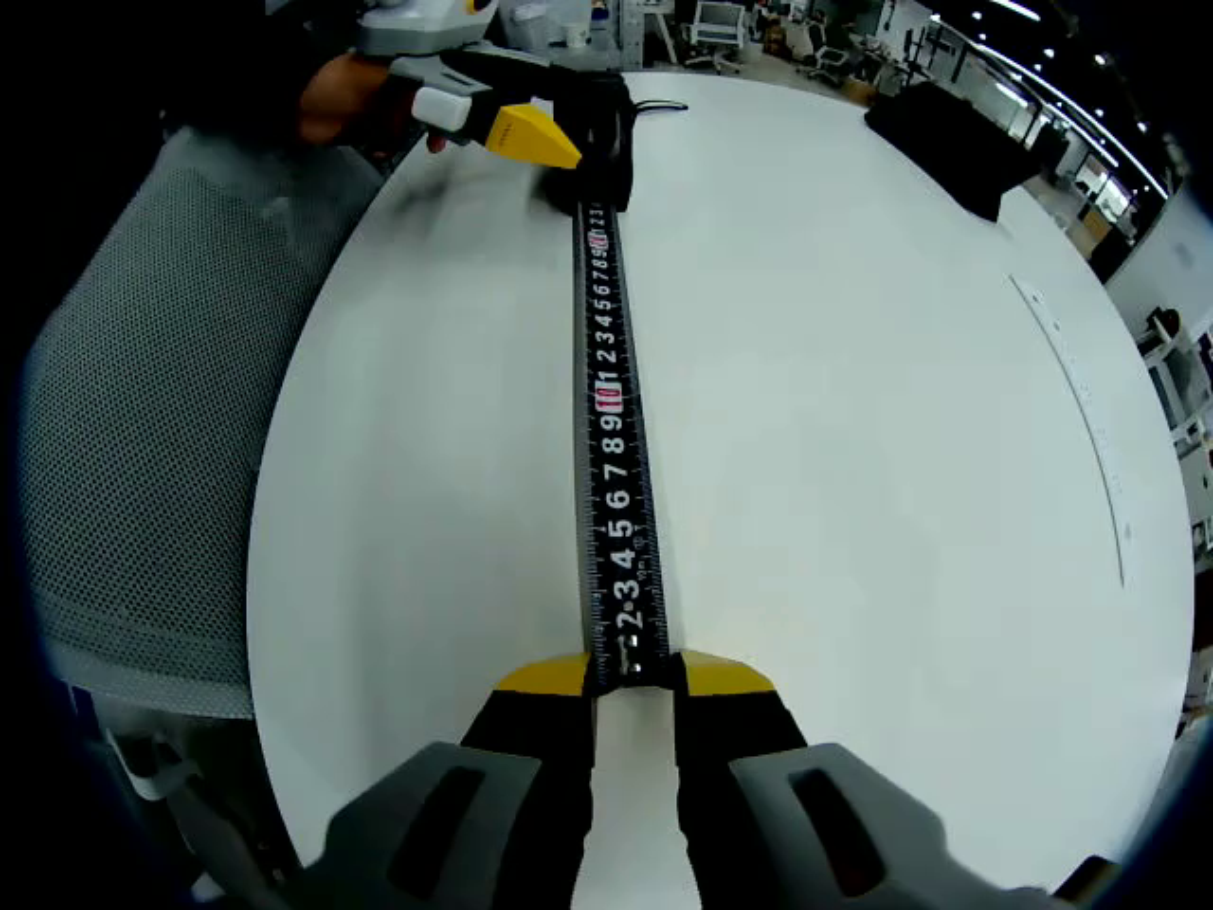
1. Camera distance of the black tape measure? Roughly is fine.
About 126 mm.
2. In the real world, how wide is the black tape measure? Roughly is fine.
About 24 mm.
